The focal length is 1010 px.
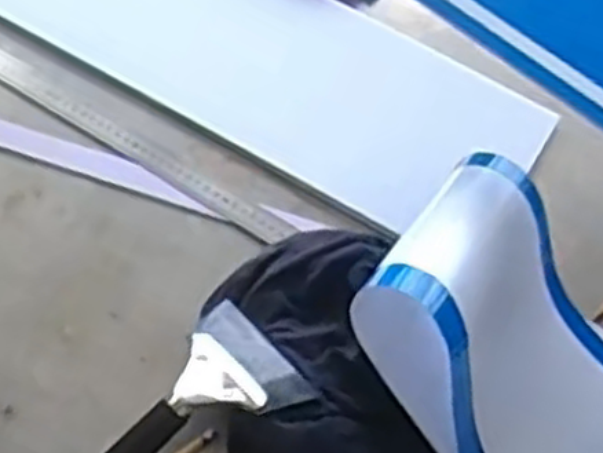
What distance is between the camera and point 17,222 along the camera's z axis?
871 mm

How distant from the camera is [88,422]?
792 millimetres

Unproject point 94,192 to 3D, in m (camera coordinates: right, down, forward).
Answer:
(-0.185, -0.030, 0.892)

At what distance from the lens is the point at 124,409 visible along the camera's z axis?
79.9 centimetres

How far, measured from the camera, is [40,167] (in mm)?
899

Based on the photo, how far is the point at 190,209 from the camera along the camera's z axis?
0.89 m

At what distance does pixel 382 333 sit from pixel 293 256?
130 mm

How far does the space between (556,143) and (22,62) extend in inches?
20.19

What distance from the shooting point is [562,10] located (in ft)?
3.08

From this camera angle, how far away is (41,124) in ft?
3.06

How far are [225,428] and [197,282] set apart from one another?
13.3 centimetres

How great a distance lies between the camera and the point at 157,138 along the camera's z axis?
938mm

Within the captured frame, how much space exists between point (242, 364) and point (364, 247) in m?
0.14

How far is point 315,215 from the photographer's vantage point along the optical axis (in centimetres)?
91.1

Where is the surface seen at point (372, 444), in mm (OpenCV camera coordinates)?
(54, 166, 759)

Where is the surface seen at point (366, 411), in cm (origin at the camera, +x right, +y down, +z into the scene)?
(5.0, 14.2, 76.7)

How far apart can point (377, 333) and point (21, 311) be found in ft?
1.01
